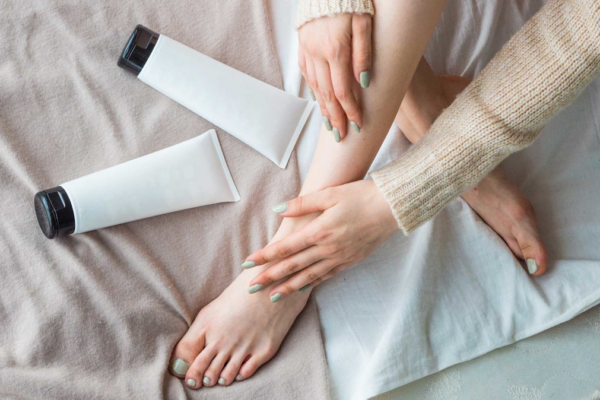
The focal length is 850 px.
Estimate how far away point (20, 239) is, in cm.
80.0
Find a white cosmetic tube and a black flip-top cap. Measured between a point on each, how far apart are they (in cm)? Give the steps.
White cosmetic tube: at (139, 188), depth ≈ 81.9 cm
Black flip-top cap: at (138, 49), depth ≈ 84.5 cm
Gap across the image ≈ 13.9 cm
Depth gap = 84.5 − 81.9 = 2.6 cm
Total distance = √(gap across the image² + depth gap²) = √(13.9² + 2.6²) = 14.1 cm
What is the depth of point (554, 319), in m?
0.85
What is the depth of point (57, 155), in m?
0.83
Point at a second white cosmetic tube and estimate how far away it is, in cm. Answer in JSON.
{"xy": [219, 93], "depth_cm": 85.9}
